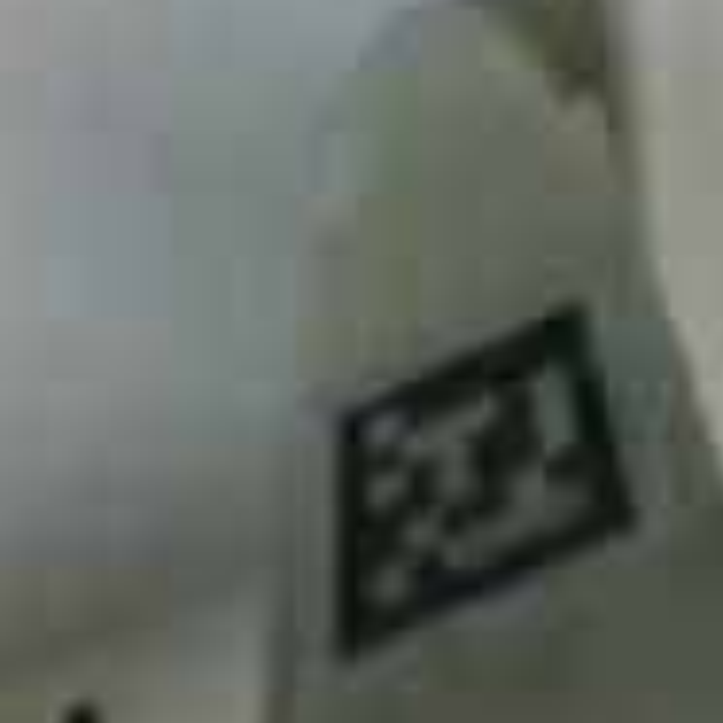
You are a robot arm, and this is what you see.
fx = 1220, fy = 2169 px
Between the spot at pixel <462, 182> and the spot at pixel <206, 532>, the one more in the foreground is the spot at pixel <462, 182>.
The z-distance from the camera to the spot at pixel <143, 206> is 143 mm.
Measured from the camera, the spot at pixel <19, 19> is 138 mm away.
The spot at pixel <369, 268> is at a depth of 110 mm.
